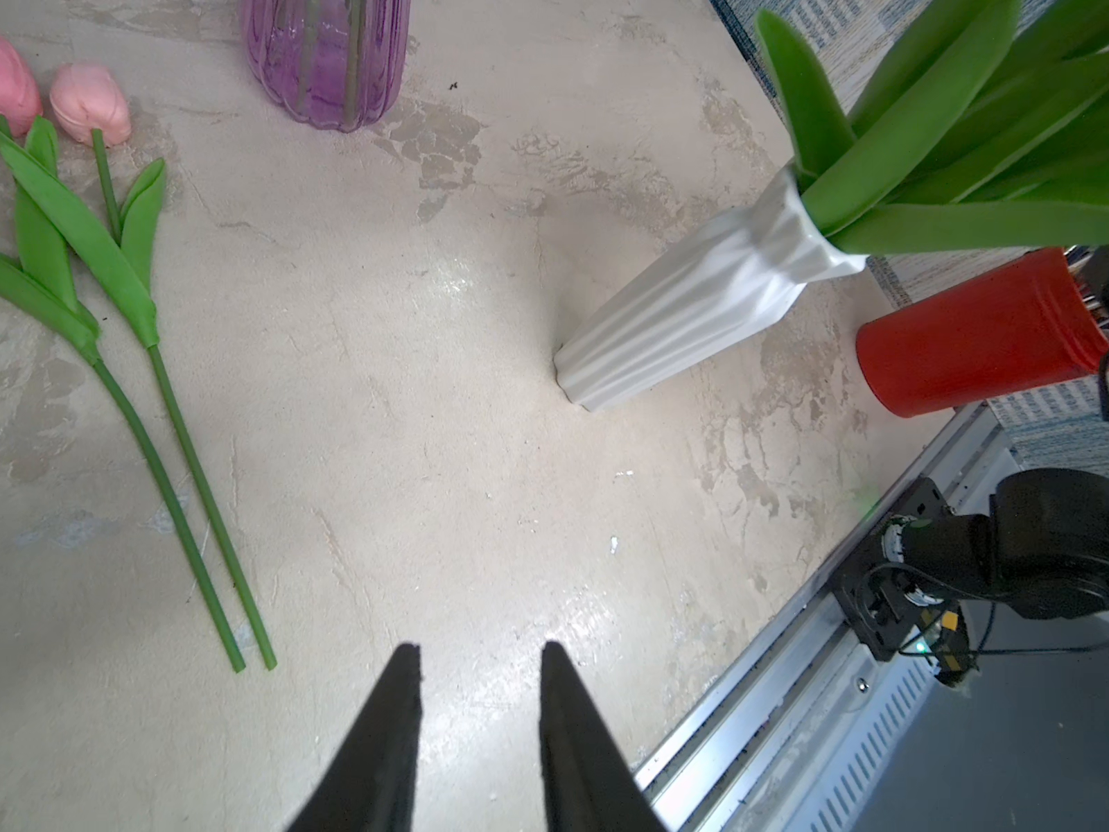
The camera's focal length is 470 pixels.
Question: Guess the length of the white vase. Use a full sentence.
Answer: The estimate for the length of the white vase is 17.6 centimetres.

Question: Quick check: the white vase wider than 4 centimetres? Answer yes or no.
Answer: yes

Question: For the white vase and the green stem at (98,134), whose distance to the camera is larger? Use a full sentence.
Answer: Checking the white vase against the green stem at (98,134), the farther from the camera turns out to be the green stem.

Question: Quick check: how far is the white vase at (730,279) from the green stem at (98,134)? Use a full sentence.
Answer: distance from the white vase at (730,279) to the green stem at (98,134) is roughly 34.2 centimetres

